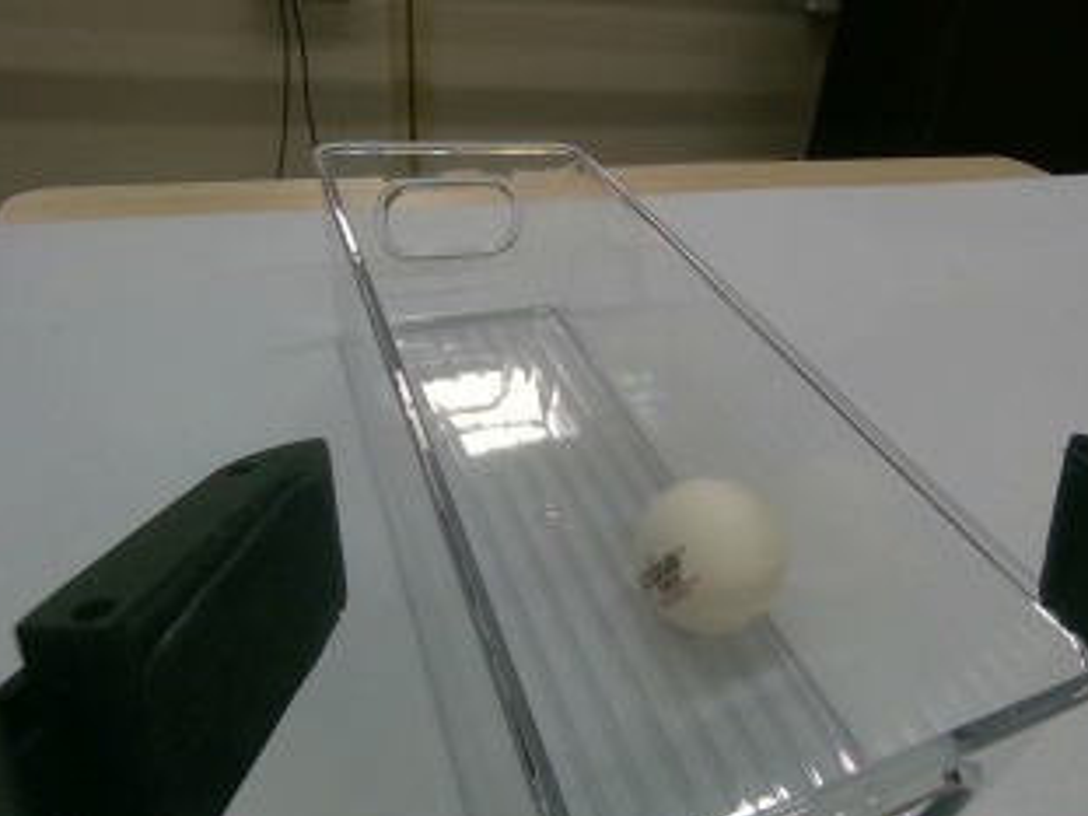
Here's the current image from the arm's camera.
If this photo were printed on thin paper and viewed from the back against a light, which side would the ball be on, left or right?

left

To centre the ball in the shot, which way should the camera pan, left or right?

right

